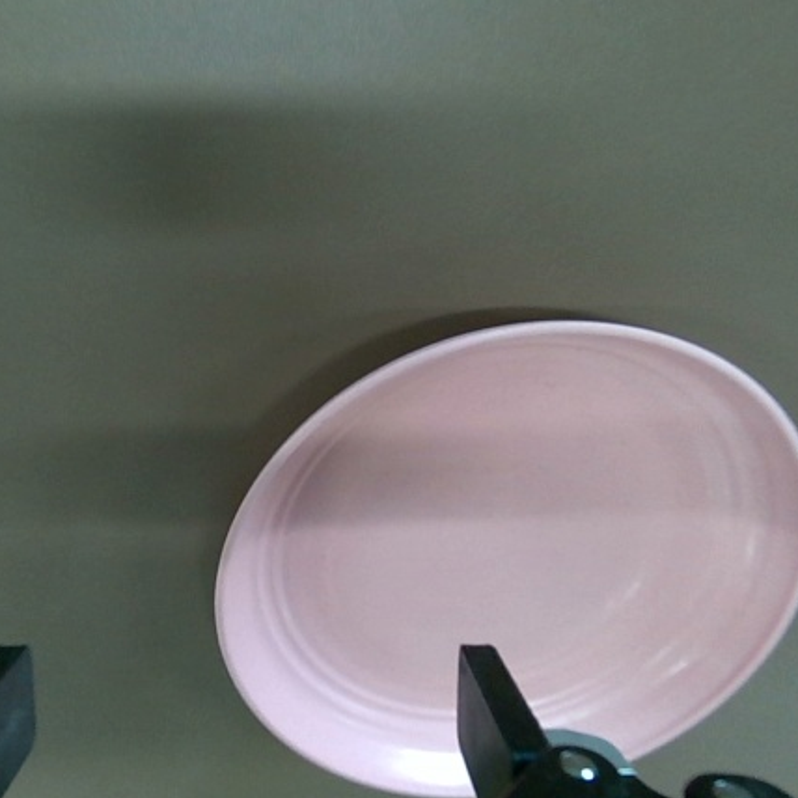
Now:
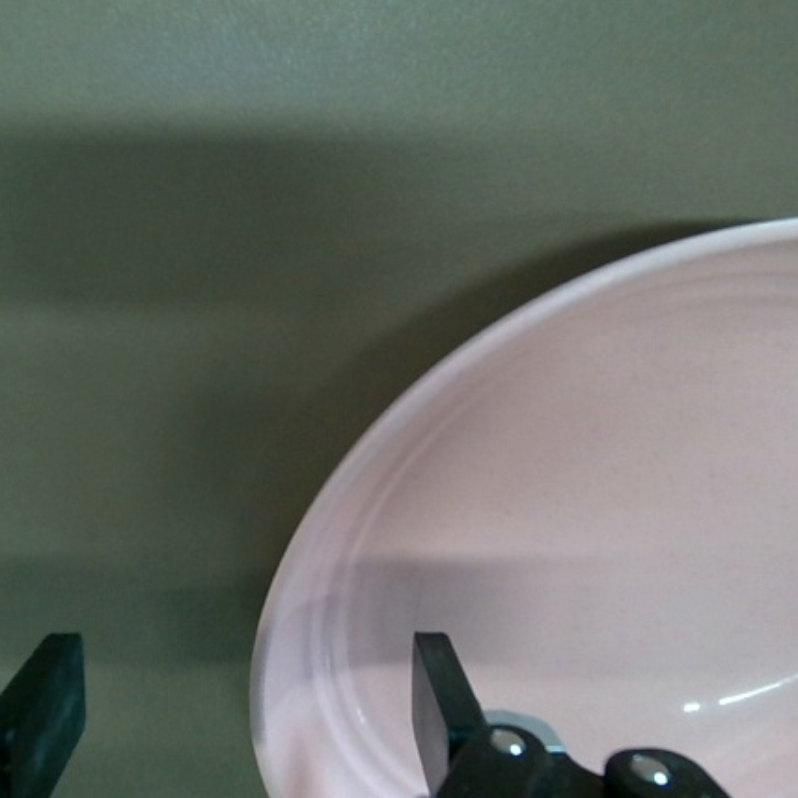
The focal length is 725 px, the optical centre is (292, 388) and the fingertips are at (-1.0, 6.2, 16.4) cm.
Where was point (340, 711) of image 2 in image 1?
[278, 621]
